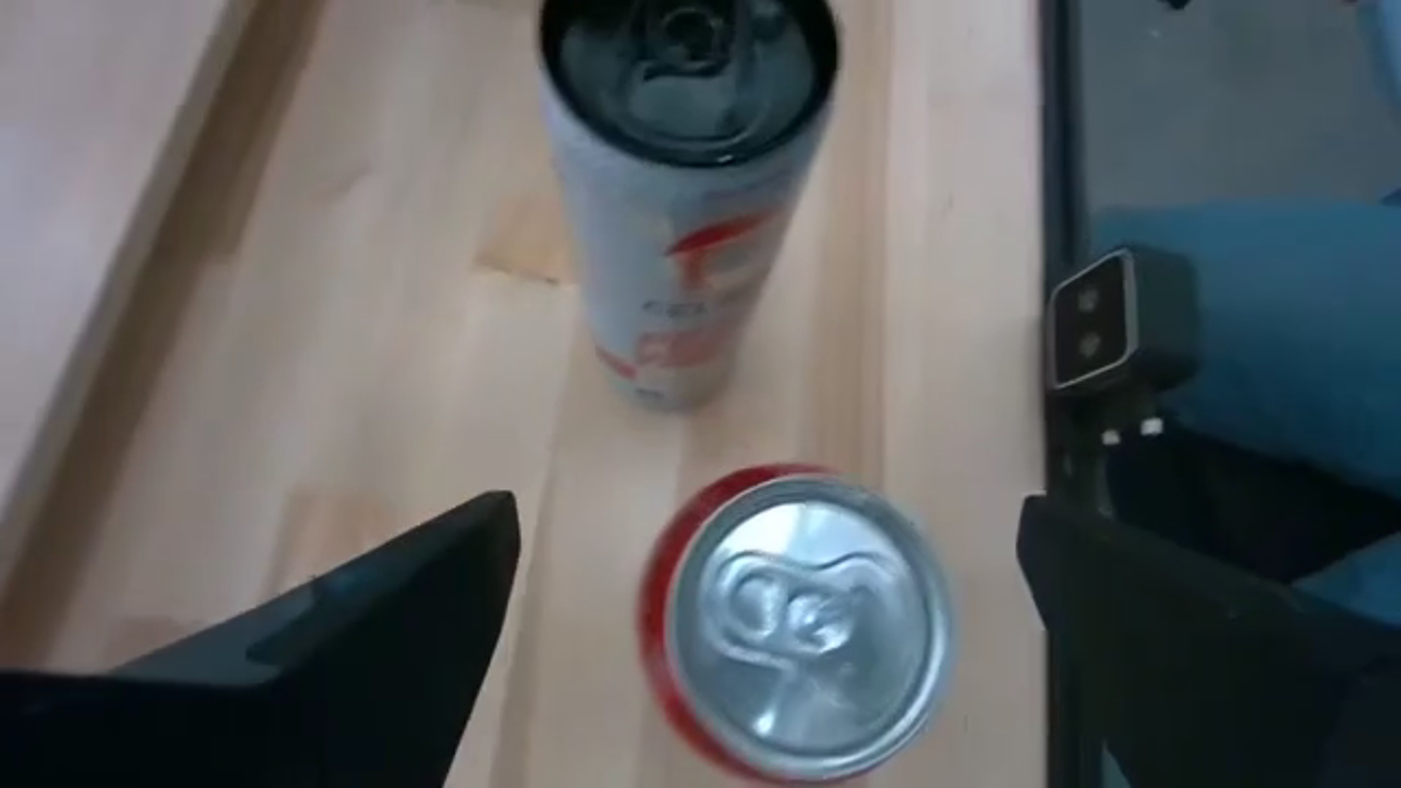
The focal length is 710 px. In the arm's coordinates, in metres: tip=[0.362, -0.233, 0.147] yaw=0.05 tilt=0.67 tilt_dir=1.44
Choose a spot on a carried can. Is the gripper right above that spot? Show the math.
Carried can: at (795, 609)
Going straight down, the gripper lands at: (740, 544)
Offset right in the image ~ 0.010 m
Offset up in the image ~ -0.012 m
Image right, in the arm's axes = (cos(yaw), sin(yaw)) = (cos(0.05), sin(0.05)) = (0.999, 0.050)
Image up, in the arm's axes = (-sin(yaw), cos(yaw)) = (-0.050, 0.999)
Move = offset right * image right + offset up * image up = 0.010 * (0.999, 0.050) + (-0.012) * (-0.050, 0.999) = (0.011, -0.011) m
New position = tip + move = (0.362, -0.233) + (0.011, -0.011) = (0.373, -0.244) m
Length of the move = sqrt(0.011**2 + (-0.011)**2) = 0.016 m
Lined up (within 0.02 m)? 0.016 < 0.02, so yes
